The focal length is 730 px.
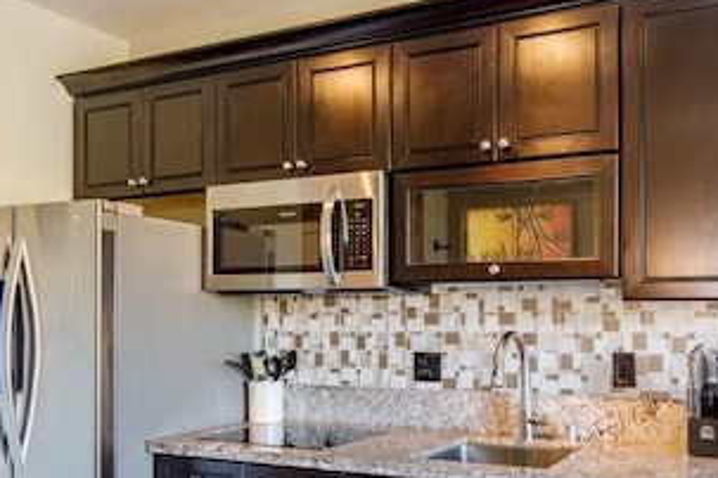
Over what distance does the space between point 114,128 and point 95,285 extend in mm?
1041

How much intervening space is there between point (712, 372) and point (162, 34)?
9.51 ft

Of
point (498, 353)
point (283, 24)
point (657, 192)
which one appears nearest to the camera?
point (657, 192)

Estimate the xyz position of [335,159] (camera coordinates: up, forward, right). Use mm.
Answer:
(281, 2766, -77)

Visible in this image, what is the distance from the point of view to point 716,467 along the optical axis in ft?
6.56

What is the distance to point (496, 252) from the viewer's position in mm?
2451

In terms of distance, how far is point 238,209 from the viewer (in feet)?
9.67

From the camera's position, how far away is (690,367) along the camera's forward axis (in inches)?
88.0

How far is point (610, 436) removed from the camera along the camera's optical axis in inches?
97.7

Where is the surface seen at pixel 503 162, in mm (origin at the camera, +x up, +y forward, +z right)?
(249, 2442, 486)

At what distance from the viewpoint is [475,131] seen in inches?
98.0

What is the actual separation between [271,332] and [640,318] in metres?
1.61

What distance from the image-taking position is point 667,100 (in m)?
2.20

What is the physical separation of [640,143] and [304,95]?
4.14 feet

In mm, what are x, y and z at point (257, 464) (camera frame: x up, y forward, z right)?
(-775, 2462, -343)

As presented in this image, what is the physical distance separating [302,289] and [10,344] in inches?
40.9

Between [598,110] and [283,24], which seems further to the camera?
[283,24]

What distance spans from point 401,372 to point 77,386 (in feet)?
3.95

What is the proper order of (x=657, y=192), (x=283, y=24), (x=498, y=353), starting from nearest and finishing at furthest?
(x=657, y=192) < (x=498, y=353) < (x=283, y=24)

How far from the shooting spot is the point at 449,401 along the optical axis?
111 inches

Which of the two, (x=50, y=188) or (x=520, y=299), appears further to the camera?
(x=50, y=188)

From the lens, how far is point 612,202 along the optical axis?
224cm
